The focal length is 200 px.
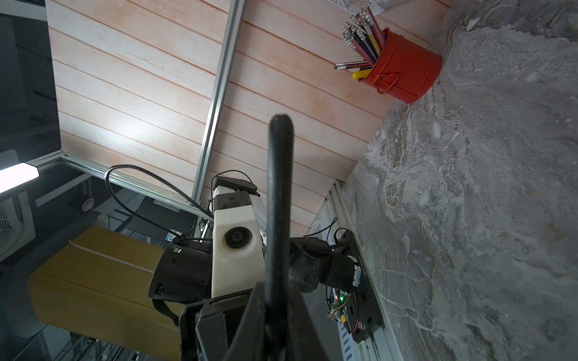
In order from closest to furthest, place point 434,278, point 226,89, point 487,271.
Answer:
1. point 487,271
2. point 434,278
3. point 226,89

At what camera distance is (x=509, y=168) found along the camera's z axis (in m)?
0.22

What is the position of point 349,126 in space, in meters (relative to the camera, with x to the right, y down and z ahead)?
(0.211, -0.142, 0.589)

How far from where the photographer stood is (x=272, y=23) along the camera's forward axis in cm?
50.7

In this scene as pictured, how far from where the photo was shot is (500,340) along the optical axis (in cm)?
18.5

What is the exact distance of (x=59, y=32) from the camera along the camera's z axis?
567 millimetres

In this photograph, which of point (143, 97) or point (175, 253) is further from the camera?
point (143, 97)

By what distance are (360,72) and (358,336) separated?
0.47 meters

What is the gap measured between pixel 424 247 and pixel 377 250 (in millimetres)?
99

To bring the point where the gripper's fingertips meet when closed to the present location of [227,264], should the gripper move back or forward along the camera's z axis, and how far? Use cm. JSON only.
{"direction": "forward", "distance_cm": 5.3}

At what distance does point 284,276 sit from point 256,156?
1.971 ft

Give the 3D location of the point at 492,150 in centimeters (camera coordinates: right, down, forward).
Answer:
(25.8, -3.0, 24.2)

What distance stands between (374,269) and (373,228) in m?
0.07

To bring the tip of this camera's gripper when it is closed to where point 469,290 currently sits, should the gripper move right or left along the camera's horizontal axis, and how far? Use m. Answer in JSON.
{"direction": "right", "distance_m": 0.209}

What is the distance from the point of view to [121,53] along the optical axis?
1.878 ft

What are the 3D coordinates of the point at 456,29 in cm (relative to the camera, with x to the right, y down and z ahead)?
(32.5, -24.9, 36.4)

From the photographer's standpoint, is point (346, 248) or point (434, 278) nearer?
point (434, 278)

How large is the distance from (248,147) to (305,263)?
401mm

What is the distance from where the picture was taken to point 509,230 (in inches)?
7.96

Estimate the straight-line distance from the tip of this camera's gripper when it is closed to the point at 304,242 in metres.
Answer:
0.29

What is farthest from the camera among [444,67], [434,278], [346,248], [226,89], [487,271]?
[226,89]

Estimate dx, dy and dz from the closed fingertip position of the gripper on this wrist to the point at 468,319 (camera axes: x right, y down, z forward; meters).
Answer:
(0.201, 0.088, 0.117)

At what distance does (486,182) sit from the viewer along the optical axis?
236 mm

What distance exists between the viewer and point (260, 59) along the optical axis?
54.4 cm

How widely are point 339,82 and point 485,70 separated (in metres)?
0.31

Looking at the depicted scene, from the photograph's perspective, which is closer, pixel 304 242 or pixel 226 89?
pixel 304 242

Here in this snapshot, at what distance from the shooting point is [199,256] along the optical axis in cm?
21.7
